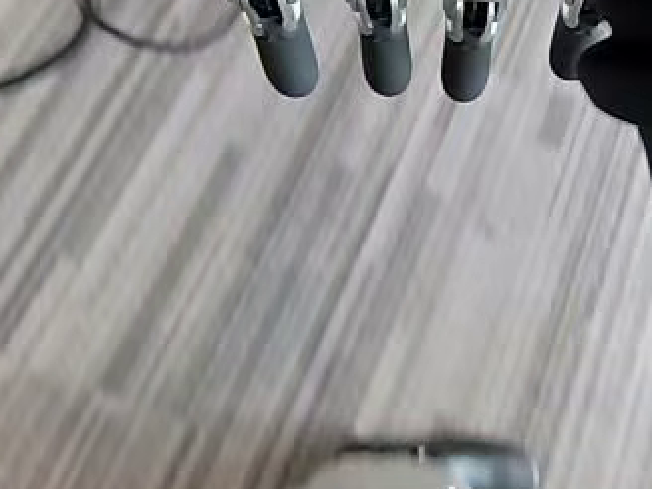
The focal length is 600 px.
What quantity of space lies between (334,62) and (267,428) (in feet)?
1.220

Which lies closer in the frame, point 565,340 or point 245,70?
point 565,340

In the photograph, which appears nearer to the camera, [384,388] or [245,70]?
[384,388]

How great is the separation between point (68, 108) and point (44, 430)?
30.2cm

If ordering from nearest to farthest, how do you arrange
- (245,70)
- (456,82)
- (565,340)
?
(456,82) < (565,340) < (245,70)

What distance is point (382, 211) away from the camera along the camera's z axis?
59.9cm

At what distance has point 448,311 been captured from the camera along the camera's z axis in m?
0.566

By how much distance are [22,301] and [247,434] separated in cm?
23.5

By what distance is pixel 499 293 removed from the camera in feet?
1.859

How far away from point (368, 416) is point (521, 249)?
21.5 cm

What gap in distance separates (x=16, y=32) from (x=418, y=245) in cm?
45.8

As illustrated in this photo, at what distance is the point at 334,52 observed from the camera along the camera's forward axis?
65.0cm

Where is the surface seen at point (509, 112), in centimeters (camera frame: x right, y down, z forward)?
(19.8, -14.3, 62.0)

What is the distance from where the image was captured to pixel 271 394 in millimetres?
562

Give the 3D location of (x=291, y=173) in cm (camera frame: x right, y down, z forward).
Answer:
(-3.3, -7.2, 61.6)

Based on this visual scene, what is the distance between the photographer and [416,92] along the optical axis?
0.631 meters

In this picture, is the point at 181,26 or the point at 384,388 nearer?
the point at 384,388

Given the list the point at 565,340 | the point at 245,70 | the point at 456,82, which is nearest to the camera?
the point at 456,82

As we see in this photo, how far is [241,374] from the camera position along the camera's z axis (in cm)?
56.9

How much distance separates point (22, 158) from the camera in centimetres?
63.7

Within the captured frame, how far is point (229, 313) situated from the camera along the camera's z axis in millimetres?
584

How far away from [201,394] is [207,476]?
6.7 cm

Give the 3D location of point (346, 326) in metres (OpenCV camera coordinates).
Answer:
(0.022, 0.076, 0.572)
